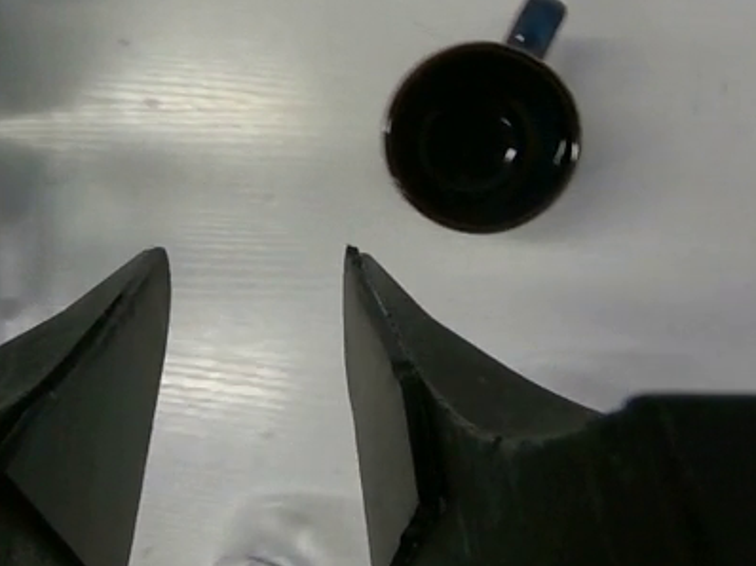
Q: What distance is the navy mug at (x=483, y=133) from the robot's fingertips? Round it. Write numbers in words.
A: Eight inches
